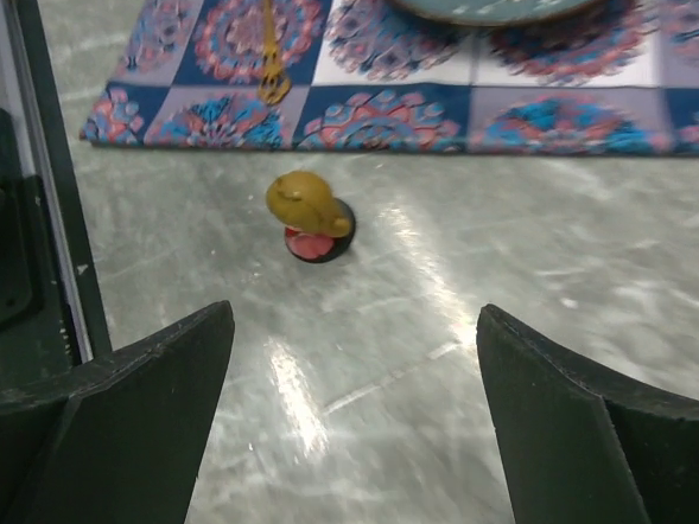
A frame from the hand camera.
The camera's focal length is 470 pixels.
Input: Estimate the distance from the camera to the spot at (693, 198). Reply in plain English.
Output: Approximately 255 millimeters.
Input: For the spot at (430, 502) and the spot at (682, 84), which is farther from the camera? Reply in plain English.
Output: It would be the spot at (682, 84).
Input: How far is the spot at (430, 502) from the spot at (465, 289)? Reply in plain English.
Output: Looks like 112 millimeters.
